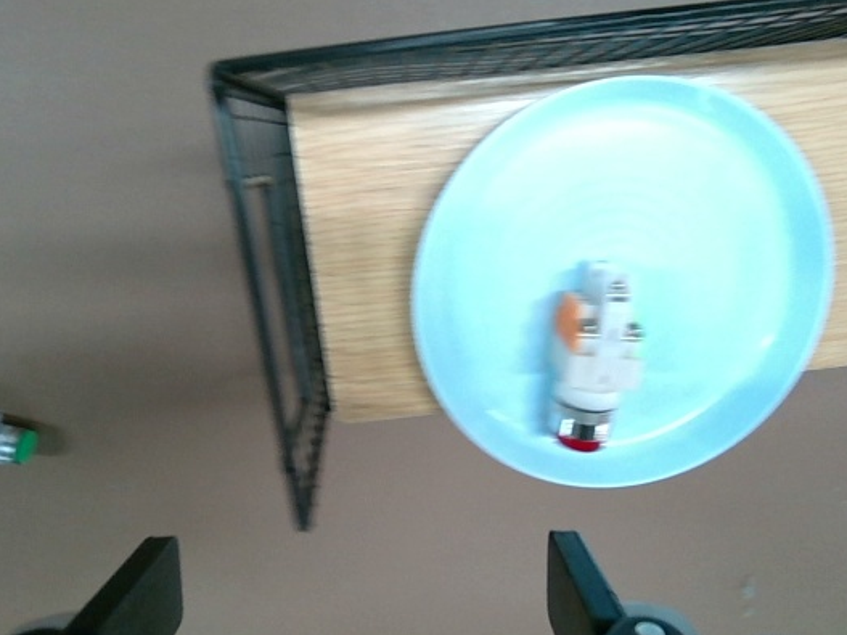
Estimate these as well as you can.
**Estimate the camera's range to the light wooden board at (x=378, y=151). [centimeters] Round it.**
27 cm.

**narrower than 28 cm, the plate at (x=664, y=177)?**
Yes.

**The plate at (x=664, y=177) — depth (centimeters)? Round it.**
27 cm.

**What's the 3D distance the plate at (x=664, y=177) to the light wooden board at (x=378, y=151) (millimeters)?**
126 mm.

